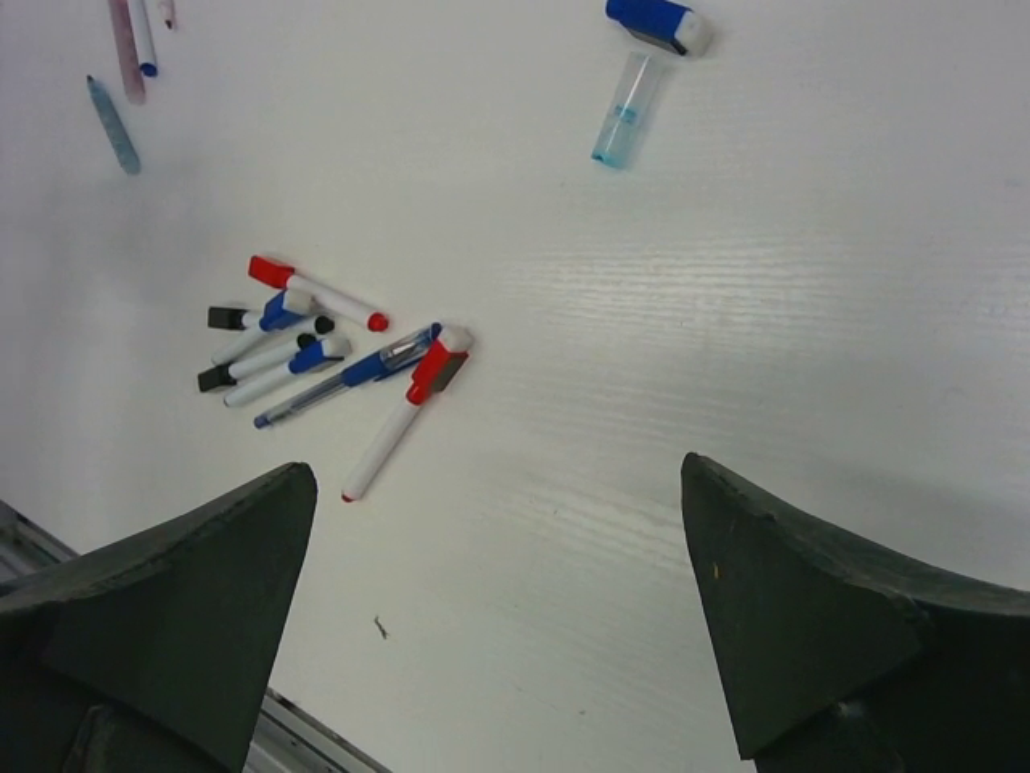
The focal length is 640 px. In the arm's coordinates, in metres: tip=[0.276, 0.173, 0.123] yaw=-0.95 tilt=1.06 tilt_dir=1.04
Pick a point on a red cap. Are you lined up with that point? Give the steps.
Red cap: pixel (269, 272)
Spot straight below the gripper: (664, 453)
Gap right in the image ≈ -0.214 m
Gap up in the image ≈ 0.096 m
Image right, in the arm's axes = (cos(yaw), sin(yaw)) = (cos(-0.95), sin(-0.95)) = (0.582, -0.813)
Image up, in the arm's axes = (-sin(yaw), cos(yaw)) = (0.813, 0.582)
Move = gap right × image right + gap up × image up = -0.214 × (0.582, -0.813) + 0.096 × (0.813, 0.582) = (-0.046, 0.230) m
Goal = tip + move = (0.276, 0.173) + (-0.046, 0.230) = (0.230, 0.403) m
Distance to move = √((-0.046)² + 0.230²) = 0.235 m
Lined up (within 0.02 m)? 0.235 ≥ 0.02, so no
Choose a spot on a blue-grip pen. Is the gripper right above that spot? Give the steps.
Blue-grip pen: pixel (406, 353)
Spot straight below the gripper: (664, 453)
Gap right in the image ≈ -0.118 m
Gap up in the image ≈ 0.044 m
Image right, in the arm's axes = (cos(yaw), sin(yaw)) = (cos(-0.95), sin(-0.95)) = (0.582, -0.813)
Image up, in the arm's axes = (-sin(yaw), cos(yaw)) = (0.813, 0.582)
Move = gap right × image right + gap up × image up = -0.118 × (0.582, -0.813) + 0.044 × (0.813, 0.582) = (-0.033, 0.122) m
Goal = tip + move = (0.276, 0.173) + (-0.033, 0.122) = (0.243, 0.295) m
Distance to move = √((-0.033)² + 0.122²) = 0.126 m
Lined up (within 0.02 m)? 0.126 ≥ 0.02, so no
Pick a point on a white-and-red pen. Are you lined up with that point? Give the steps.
White-and-red pen: pixel (444, 358)
Spot straight below the gripper: (664, 453)
Gap right in the image ≈ -0.091 m
Gap up in the image ≈ 0.040 m
Image right, in the arm's axes = (cos(yaw), sin(yaw)) = (cos(-0.95), sin(-0.95)) = (0.582, -0.813)
Image up, in the arm's axes = (-sin(yaw), cos(yaw)) = (0.813, 0.582)
Move = gap right × image right + gap up × image up = -0.091 × (0.582, -0.813) + 0.040 × (0.813, 0.582) = (-0.020, 0.097) m
Goal = tip + move = (0.276, 0.173) + (-0.020, 0.097) = (0.256, 0.270) m
Distance to move = √((-0.020)² + 0.097²) = 0.099 m
Lined up (within 0.02 m)? 0.099 ≥ 0.02, so no
